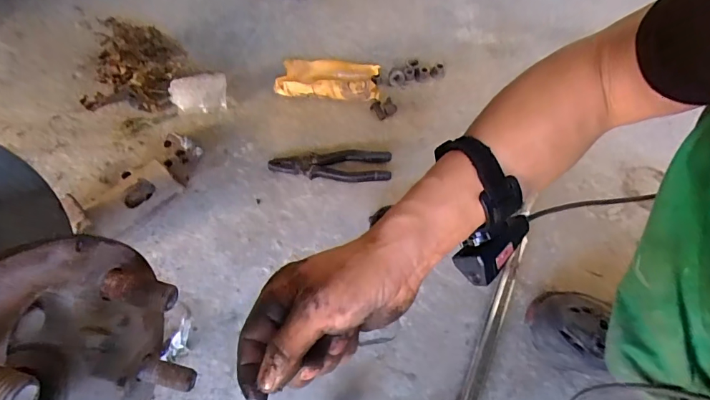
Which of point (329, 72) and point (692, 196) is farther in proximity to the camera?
point (329, 72)

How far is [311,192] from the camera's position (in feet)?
2.16

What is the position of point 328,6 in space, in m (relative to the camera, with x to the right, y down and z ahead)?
(-0.058, -0.416, 0.908)

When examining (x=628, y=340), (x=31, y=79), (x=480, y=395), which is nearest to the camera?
(x=628, y=340)

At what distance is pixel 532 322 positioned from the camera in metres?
0.53

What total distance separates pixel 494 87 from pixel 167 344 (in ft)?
2.22

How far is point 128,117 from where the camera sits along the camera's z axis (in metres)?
0.70

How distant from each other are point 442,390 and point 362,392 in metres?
0.10

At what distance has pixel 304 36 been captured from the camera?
88.4cm

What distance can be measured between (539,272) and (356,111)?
398 millimetres

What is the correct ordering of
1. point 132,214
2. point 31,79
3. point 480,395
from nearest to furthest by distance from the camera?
point 480,395
point 132,214
point 31,79

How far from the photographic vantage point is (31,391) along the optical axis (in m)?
0.13

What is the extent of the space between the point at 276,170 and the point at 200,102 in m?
0.20

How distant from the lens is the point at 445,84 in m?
0.81

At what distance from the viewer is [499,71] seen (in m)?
0.82

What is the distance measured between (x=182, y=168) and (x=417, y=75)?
0.45m

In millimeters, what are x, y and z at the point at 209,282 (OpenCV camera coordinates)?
(-199, 113, 575)

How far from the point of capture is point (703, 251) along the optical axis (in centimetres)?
31.1

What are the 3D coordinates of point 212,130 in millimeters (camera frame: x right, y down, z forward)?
(-240, -118, 711)

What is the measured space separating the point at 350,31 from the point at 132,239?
571mm

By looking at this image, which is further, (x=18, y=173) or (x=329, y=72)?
(x=329, y=72)

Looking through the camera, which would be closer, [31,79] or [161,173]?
[161,173]

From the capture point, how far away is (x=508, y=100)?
32.3 centimetres
